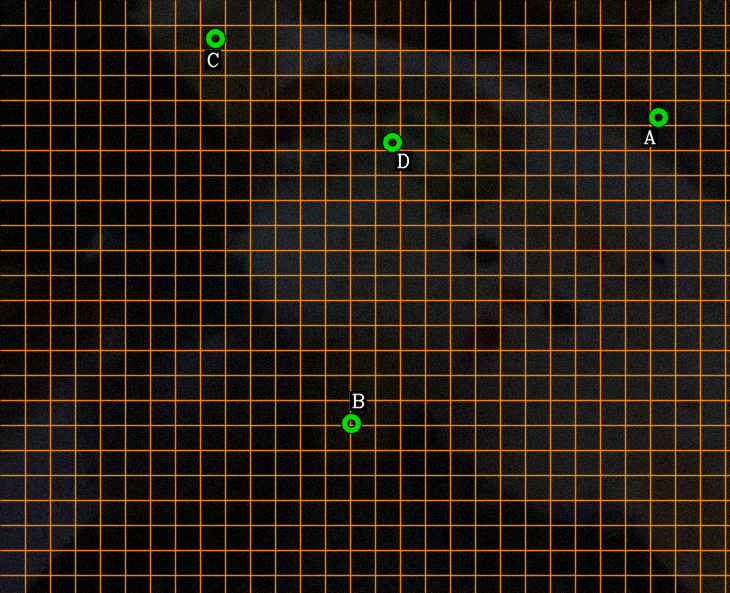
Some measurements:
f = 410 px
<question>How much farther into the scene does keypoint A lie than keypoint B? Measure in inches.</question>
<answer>6.5</answer>
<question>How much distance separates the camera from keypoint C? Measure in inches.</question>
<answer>6.8</answer>
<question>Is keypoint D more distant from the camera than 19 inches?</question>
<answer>No.</answer>
